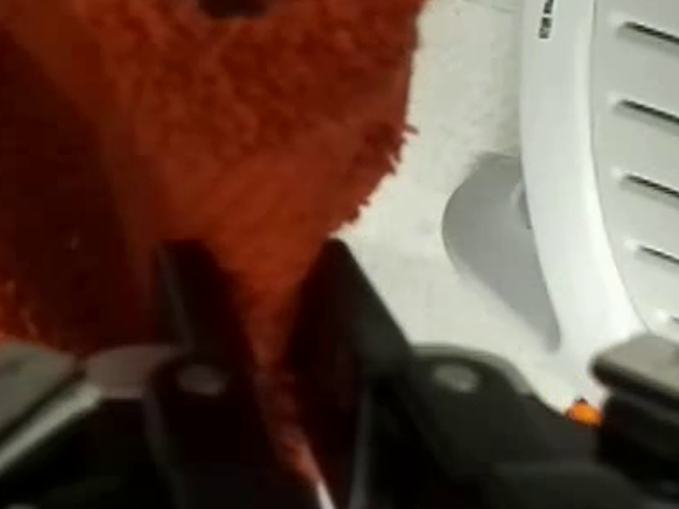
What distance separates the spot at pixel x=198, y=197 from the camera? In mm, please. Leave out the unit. 153
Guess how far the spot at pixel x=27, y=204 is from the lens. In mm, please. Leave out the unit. 181
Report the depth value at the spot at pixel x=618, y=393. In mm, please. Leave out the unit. 134
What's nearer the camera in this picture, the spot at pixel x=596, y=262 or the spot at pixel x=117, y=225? spot at pixel x=117, y=225
